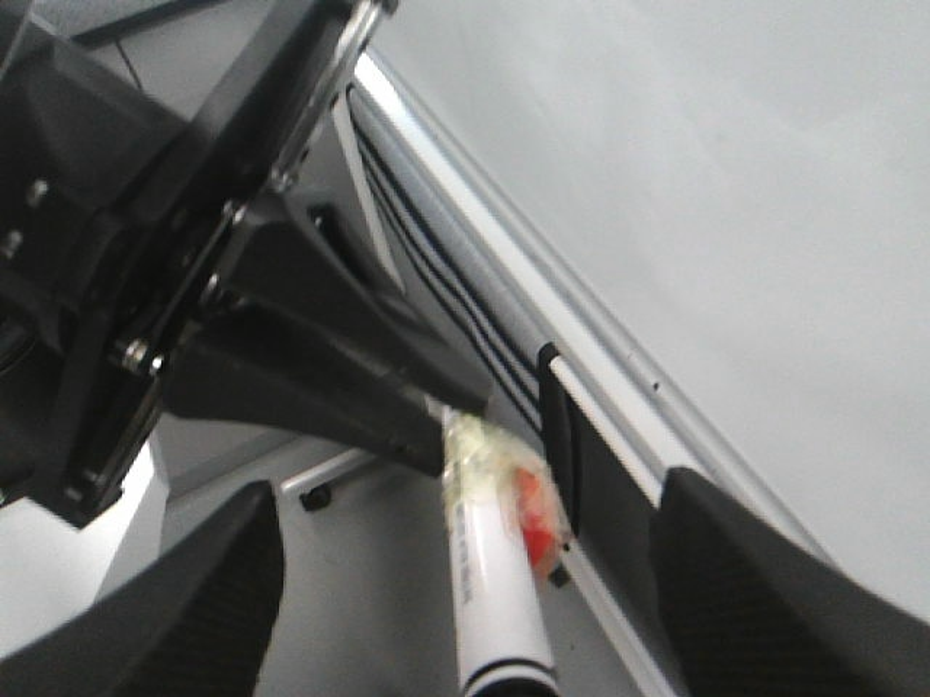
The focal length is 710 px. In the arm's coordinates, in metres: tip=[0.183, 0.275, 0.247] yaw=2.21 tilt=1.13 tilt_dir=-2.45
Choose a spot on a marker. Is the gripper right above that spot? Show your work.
Marker: at (493, 581)
Going straight down, the gripper lands at: (480, 546)
Error right in the picture ~ 0.002 m
Error up in the picture ~ -0.008 m
Picture right, in the arm's axes = (cos(yaw), sin(yaw)) = (cos(2.21), sin(2.21)) = (-0.597, 0.803)
Picture up, in the arm's axes = (-sin(yaw), cos(yaw)) = (-0.803, -0.597)
Move = error right * picture right + error up * picture up = 0.002 * (-0.597, 0.803) + (-0.008) * (-0.803, -0.597) = (0.005, 0.006) m
New position = tip + move = (0.183, 0.275) + (0.005, 0.006) = (0.188, 0.281) m
Distance to move = sqrt(0.005**2 + 0.006**2) = 0.008 m
Lined up (within 0.02 m)? 0.008 < 0.02, so yes
